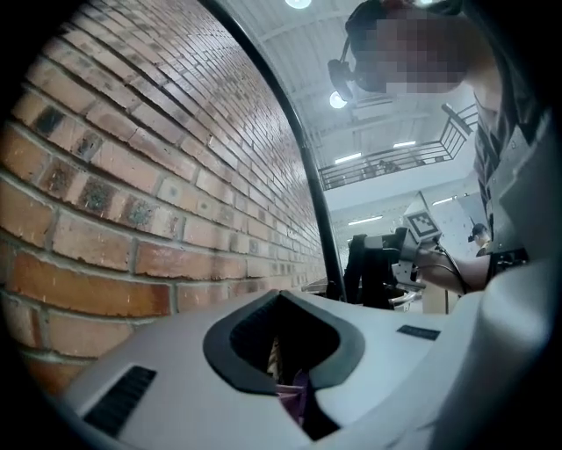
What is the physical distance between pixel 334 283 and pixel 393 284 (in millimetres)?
159

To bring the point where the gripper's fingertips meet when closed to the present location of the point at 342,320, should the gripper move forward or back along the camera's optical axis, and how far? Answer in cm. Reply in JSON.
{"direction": "back", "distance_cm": 5.2}

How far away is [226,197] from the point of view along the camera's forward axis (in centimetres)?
33.0

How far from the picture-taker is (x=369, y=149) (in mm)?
4147

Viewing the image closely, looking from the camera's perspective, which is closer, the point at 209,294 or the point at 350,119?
the point at 209,294

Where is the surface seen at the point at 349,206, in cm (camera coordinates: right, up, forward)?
(203.7, 54.4, 369.8)

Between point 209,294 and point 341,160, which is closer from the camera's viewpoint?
point 209,294

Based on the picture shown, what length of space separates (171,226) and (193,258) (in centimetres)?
7.1

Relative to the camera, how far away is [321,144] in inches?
180.74

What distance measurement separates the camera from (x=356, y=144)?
13.799ft

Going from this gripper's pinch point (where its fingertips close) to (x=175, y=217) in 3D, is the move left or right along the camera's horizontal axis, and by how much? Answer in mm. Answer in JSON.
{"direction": "left", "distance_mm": 197}

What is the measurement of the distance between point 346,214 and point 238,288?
4396mm

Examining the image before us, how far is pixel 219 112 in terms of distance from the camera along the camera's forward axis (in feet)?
1.141

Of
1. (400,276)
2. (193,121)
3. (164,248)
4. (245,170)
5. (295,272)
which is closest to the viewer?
(164,248)

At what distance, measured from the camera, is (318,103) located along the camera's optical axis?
3.452 meters

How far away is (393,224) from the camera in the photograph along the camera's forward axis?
12.177 ft

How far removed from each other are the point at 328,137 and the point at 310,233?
4829mm

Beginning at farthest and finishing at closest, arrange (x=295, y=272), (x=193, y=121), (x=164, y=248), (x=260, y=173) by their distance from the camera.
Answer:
1. (x=295, y=272)
2. (x=260, y=173)
3. (x=193, y=121)
4. (x=164, y=248)

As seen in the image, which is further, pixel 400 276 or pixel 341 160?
pixel 341 160

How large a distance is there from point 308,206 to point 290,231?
0.835 m

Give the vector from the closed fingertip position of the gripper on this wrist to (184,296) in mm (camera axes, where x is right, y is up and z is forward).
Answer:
(-173, -70, 70)

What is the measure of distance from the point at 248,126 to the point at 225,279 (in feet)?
2.098

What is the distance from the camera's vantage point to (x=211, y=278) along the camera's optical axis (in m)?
0.239

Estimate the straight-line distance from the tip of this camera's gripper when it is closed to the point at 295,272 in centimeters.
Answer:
59.4

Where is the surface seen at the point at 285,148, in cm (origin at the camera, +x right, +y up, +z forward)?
(3.6, 69.0, 110.2)

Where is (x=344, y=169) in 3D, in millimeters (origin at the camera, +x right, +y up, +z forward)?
(2142, 1883, 4094)

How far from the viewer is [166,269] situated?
0.165 m
